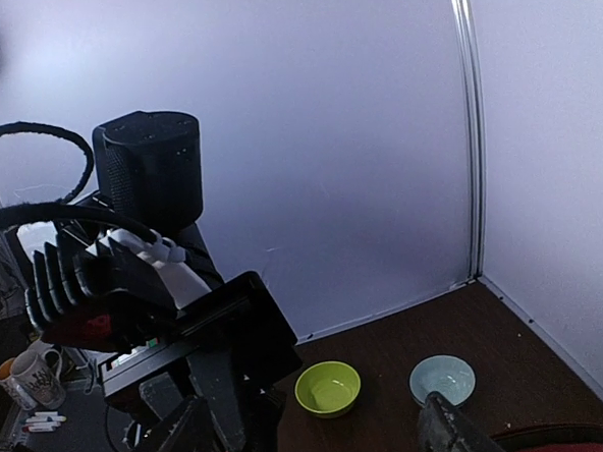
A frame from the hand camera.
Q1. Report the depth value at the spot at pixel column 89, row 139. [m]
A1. The spot at pixel column 89, row 139 sits about 0.529m away.

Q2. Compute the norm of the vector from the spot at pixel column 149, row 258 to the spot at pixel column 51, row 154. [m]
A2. About 0.598m apart.

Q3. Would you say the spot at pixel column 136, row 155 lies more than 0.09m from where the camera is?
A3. Yes

